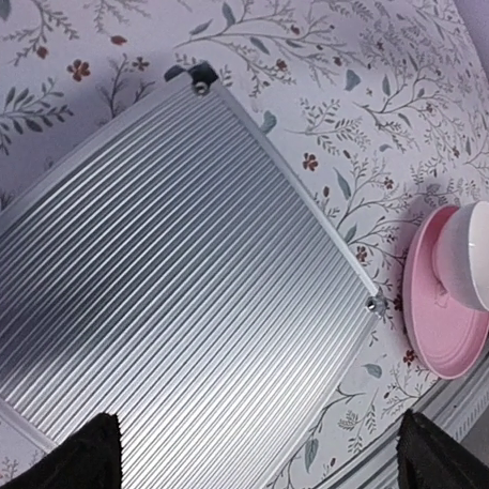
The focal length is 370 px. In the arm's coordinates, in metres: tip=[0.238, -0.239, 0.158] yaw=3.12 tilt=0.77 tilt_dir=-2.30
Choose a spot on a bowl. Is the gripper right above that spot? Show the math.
Bowl: pixel (456, 259)
Where the gripper would land: (166, 377)
Offset right in the picture ≈ 0.279 m
Offset up in the picture ≈ 0.070 m
Picture right, in the arm's axes = (cos(yaw), sin(yaw)) = (cos(3.12), sin(3.12)) = (-1.000, 0.022)
Picture up, in the arm's axes = (-sin(yaw), cos(yaw)) = (-0.022, -1.000)
Move = offset right × picture right + offset up × picture up = 0.279 × (-1.000, 0.022) + 0.070 × (-0.022, -1.000) = (-0.281, -0.064) m
New position = tip + move = (0.238, -0.239) + (-0.281, -0.064) = (-0.043, -0.303) m
Length of the move = √((-0.281)² + (-0.064)²) = 0.288 m
Lined up (within 0.02 m)? 0.288 ≥ 0.02, so no
